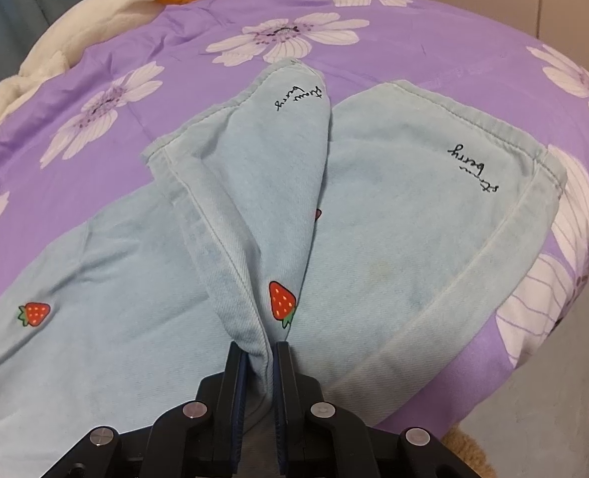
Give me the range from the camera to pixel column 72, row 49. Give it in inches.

19.6

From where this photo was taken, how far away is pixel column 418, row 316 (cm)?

11.2

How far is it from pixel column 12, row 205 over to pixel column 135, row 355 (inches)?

13.8

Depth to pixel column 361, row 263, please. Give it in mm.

130

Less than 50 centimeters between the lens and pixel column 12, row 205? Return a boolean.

True

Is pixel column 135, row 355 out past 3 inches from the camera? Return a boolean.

True

